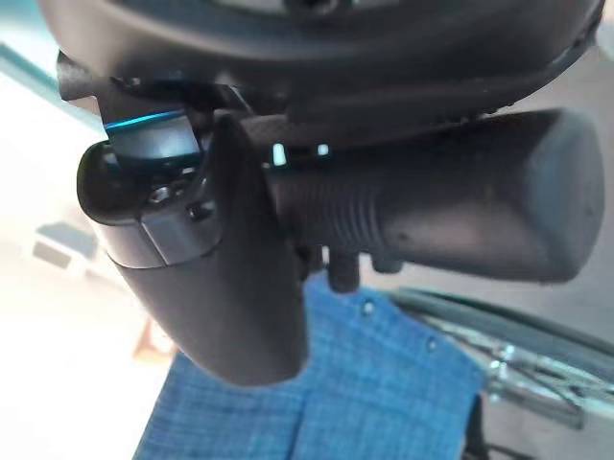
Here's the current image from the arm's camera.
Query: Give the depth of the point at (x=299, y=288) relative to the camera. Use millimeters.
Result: 86
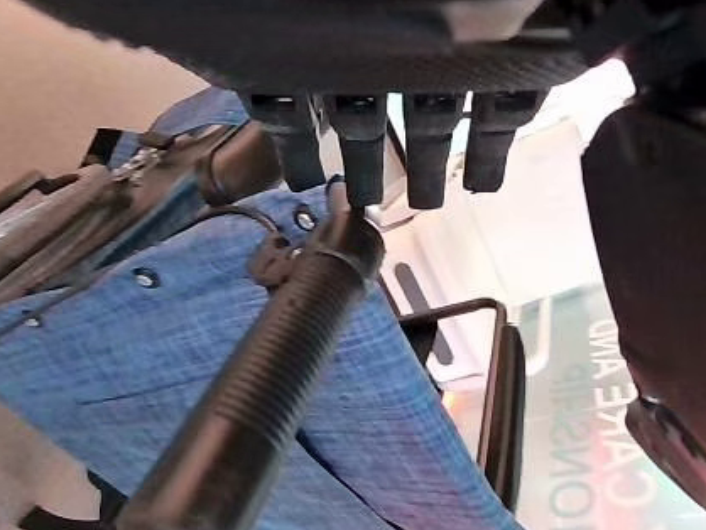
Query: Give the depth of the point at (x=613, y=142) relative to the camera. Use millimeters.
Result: 59
